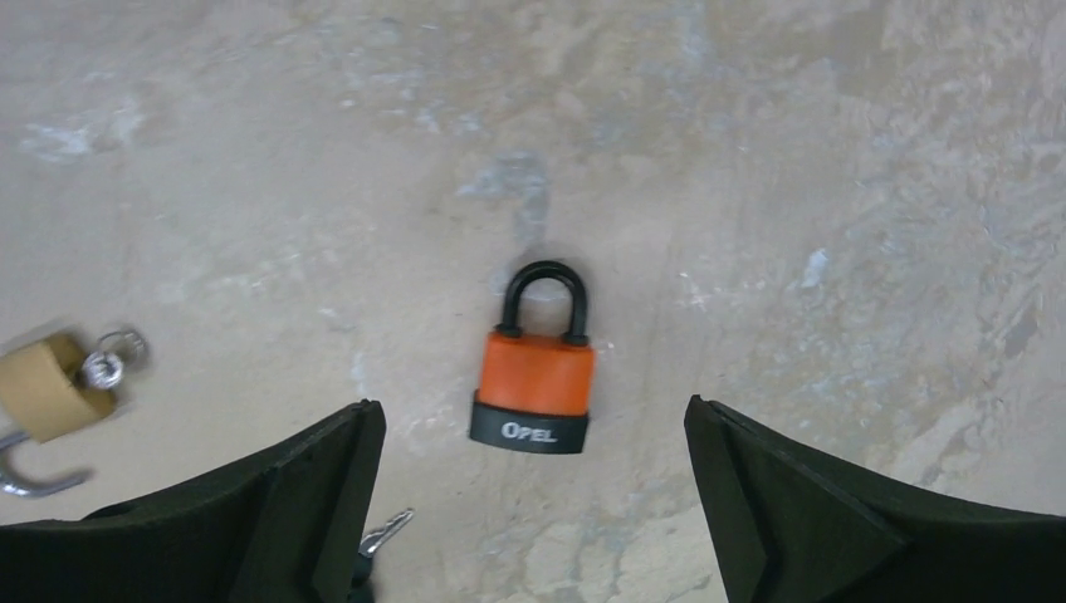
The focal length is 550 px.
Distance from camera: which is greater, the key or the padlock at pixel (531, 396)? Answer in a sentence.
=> Given the key and the padlock at pixel (531, 396), the farther one from the lens is the key.
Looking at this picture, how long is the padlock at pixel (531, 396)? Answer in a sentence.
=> The length of the padlock at pixel (531, 396) is about 7.3 cm.
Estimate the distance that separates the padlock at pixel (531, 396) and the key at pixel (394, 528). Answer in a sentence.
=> The real-world distance between the padlock at pixel (531, 396) and the key at pixel (394, 528) is approximately 10.0 cm.
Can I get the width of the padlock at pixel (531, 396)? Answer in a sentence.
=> To fit around the padlock at pixel (531, 396), the fingers should spread 4.0 cm.
